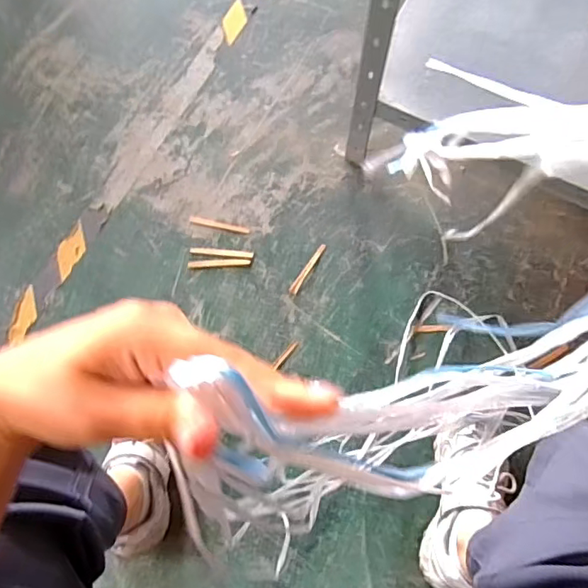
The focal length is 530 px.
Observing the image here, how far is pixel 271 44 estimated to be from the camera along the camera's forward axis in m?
1.087

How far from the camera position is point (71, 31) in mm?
1087

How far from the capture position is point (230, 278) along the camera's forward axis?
0.922 meters

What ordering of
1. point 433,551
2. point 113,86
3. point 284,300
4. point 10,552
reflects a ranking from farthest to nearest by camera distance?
point 113,86 > point 284,300 > point 433,551 > point 10,552

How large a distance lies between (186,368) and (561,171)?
0.686 ft

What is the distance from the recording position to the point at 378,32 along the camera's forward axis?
0.700 metres

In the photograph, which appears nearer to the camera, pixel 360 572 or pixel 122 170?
pixel 360 572

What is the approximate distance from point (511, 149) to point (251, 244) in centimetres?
67.3

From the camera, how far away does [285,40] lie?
1097 millimetres

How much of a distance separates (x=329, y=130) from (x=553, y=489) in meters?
0.728

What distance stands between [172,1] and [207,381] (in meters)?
1.154

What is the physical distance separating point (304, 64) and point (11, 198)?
0.619m

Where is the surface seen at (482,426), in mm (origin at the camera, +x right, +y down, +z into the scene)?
(283, 199, 794)

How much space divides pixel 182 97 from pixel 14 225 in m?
0.396

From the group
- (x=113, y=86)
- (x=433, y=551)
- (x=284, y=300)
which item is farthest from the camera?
(x=113, y=86)

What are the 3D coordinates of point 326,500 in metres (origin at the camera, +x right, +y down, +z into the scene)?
(0.052, 0.323, 0.825)

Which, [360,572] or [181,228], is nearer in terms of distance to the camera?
[360,572]

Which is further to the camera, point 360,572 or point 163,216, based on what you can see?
point 163,216

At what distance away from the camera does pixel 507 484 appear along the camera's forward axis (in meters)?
0.775

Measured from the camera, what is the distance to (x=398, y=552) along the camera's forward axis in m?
0.808

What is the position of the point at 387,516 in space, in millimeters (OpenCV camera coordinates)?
(145, 347, 821)

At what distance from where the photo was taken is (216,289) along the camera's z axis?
91.5 cm

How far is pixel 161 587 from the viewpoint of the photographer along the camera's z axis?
77.8 cm
